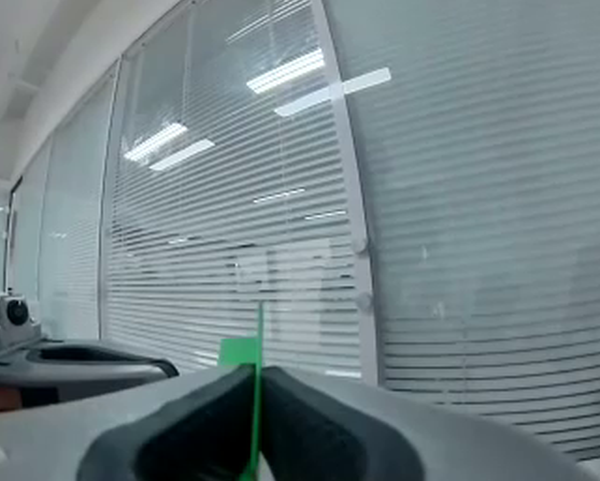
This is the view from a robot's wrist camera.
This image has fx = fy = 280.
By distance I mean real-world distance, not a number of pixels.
- Can you estimate how far the spot at (486, 120) is from the spot at (481, 362)?
- ~17.4 inches
- Are the camera and the spot at (440, 292) separated by more than 16 inches? (yes/no)
- yes
- Could you work out the distance between the spot at (243, 0) and the spot at (513, 210)?
- ~40.9 inches
- Depth of the spot at (513, 210) from the viewer?
- ~18.1 inches
